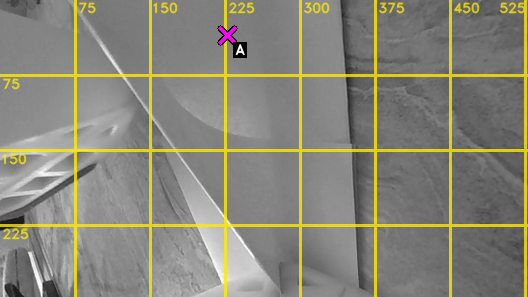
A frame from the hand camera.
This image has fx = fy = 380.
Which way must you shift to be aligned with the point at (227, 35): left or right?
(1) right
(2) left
2
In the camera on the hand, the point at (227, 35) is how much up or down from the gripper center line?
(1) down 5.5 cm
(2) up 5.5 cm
2
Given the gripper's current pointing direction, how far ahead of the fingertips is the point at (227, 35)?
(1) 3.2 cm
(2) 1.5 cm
1
